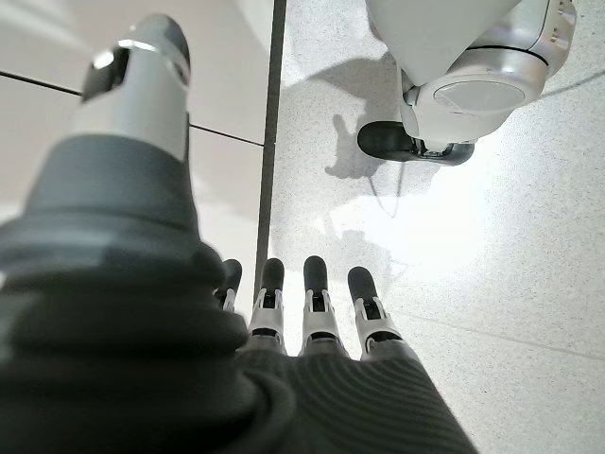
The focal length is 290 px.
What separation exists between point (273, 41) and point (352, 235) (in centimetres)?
39.6

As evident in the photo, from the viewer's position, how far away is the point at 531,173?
1.659 feet

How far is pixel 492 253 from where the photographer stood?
1.747 feet

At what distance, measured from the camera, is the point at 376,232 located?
1.887 feet

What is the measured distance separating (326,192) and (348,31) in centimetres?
29.7

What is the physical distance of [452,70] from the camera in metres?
0.191

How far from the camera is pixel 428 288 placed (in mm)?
568

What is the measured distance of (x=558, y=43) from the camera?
173 mm

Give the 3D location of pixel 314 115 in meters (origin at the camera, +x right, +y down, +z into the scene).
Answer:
(0.066, -0.188, 0.586)

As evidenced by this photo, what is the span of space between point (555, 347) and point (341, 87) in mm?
596

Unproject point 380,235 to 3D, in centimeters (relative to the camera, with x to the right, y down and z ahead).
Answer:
(19.4, 5.0, 57.4)

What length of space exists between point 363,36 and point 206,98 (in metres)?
0.336

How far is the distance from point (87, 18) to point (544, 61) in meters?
0.335

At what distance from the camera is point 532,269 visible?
0.520 meters

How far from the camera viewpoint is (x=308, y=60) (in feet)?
1.871

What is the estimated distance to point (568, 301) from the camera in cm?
51.1

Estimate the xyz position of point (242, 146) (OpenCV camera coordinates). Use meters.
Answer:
(-0.064, -0.106, 0.486)

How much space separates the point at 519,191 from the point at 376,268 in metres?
0.272
